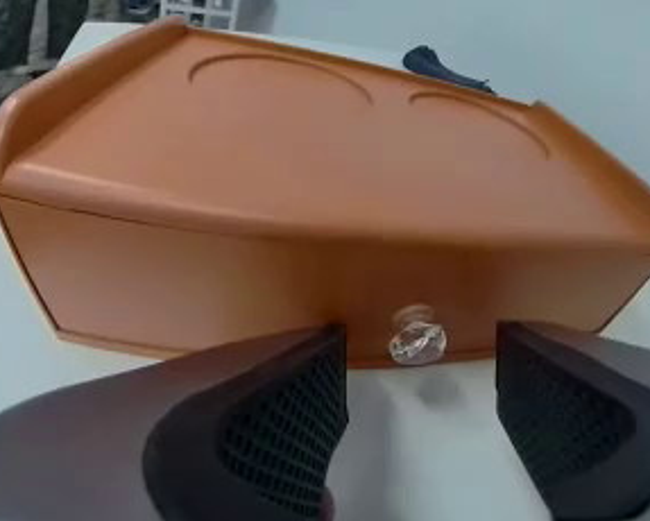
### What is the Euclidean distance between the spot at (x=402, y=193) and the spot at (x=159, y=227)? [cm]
6.4 cm.

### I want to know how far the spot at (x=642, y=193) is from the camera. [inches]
4.6 in.

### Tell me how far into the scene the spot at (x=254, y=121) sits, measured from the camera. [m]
0.107 m.

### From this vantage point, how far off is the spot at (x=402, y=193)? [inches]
3.7 in.

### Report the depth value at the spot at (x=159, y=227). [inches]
3.3 in.

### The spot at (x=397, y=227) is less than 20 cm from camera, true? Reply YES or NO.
YES.

